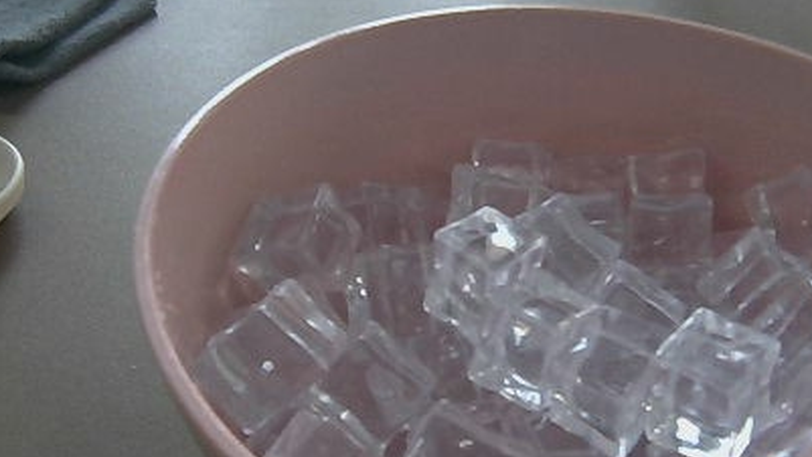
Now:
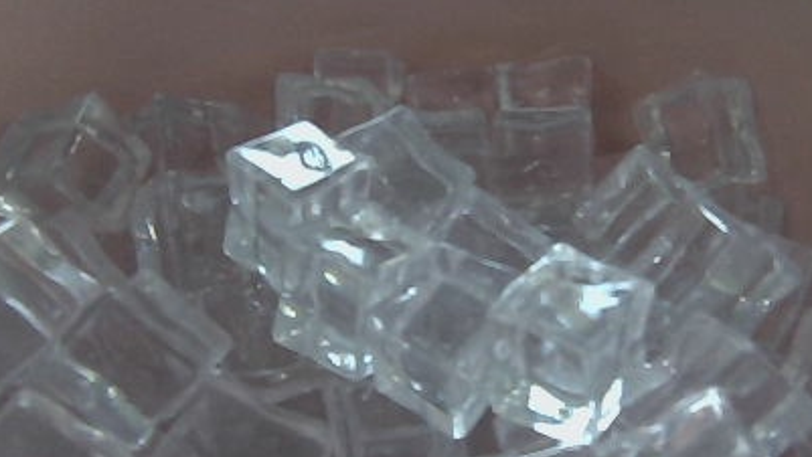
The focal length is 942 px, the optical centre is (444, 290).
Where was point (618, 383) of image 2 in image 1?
[750, 419]
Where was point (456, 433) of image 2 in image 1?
[620, 455]
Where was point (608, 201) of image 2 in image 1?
[727, 272]
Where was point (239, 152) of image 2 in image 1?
[444, 231]
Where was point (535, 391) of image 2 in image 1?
[681, 423]
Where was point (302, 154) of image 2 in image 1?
[492, 234]
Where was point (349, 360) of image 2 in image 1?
[532, 396]
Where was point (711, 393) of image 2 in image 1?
out of view
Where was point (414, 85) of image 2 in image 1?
[557, 172]
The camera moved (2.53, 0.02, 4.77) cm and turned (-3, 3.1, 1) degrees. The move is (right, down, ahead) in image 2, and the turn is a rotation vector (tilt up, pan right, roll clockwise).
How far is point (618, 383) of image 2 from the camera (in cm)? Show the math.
Match in image 1: (750, 419)
Lens distortion: small
Corrected for the turn = (750, 419) rotated by (3, -3.1, -1) degrees = (695, 363)
Disparity in x = 695 - 618 = 77 px
Pixels from centre = 695 - 444 = 251 px
Depth = (focal length * move right - pixels from centre * move ahead) / disparity = (942 * 2.53 - 251 * 4.77) / 77 = (2383.26 - 1197.27) / 77 = 1185.99 / 77 = 15.4 cm
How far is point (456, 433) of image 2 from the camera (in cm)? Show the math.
Match in image 1: (620, 455)
Lens distortion: small
Corrected for the turn = (620, 455) rotated by (3, -3.1, -1) degrees = (569, 401)
Disparity in x = 569 - 456 = 113 px
Pixels from centre = 569 - 444 = 125 px
Depth = (focal length * move right - pixels from centre * move ahead) / disparity = (942 * 2.53 - 125 * 4.77) / 113 = (2383.26 - 596.25) / 113 = 1787.01 / 113 = 15.8 cm
